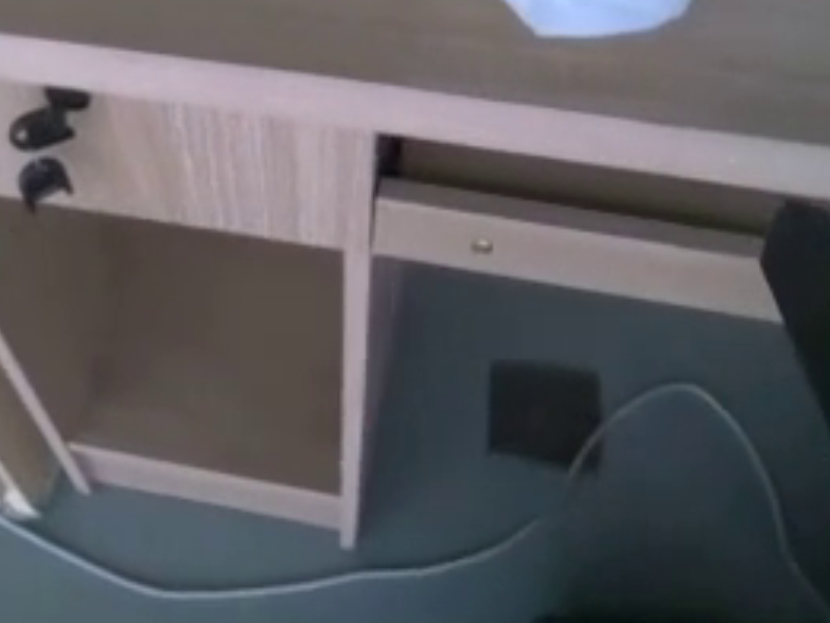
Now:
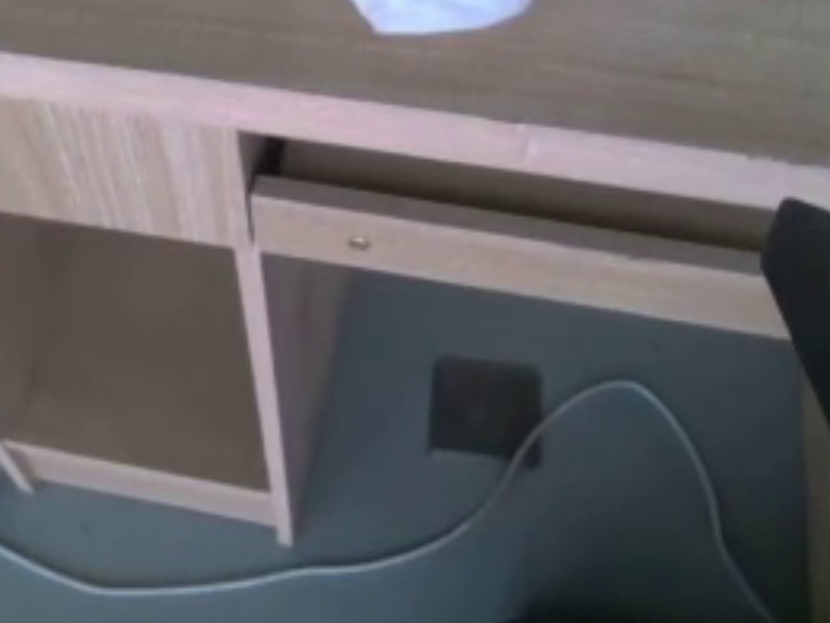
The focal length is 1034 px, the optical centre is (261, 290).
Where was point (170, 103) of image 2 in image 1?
[314, 105]
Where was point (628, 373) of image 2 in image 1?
[687, 377]
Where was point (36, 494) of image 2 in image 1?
[94, 496]
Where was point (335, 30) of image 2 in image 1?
[485, 32]
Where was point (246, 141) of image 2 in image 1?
[380, 144]
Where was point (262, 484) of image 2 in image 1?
[333, 488]
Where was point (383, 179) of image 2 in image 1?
[506, 183]
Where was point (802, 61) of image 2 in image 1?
out of view
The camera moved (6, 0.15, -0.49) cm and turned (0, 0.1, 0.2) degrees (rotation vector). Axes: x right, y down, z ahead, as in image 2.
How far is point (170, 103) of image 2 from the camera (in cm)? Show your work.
Match in image 1: (314, 105)
Lens distortion: small
Without the rotation = (314, 105) rotated by (0, -0.1, -0.2) degrees = (312, 105)
Disparity in x = 312 − 170 = 142 px
Pixels from centre = 312 − 261 = 51 px
Depth = (focal length × move right − pixels from centre × move ahead) / disparity = (1034 × 6 − 51 × (-0.49)) / 142 = (6204 − (-24.99)) / 142 = 6228.99 / 142 = 43.9 cm
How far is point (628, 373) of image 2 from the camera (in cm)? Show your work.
Match in image 1: (687, 377)
Lens distortion: small
Without the rotation = (687, 377) rotated by (0, -0.1, -0.2) degrees = (685, 375)
Disparity in x = 685 − 628 = 57 px
Pixels from centre = 685 − 261 = 424 px
Depth = (focal length × move right − pixels from centre × move ahead) / disparity = (1034 × 6 − 424 × (-0.49)) / 57 = (6204 − (-207.76)) / 57 = 6411.76 / 57 = 112.5 cm
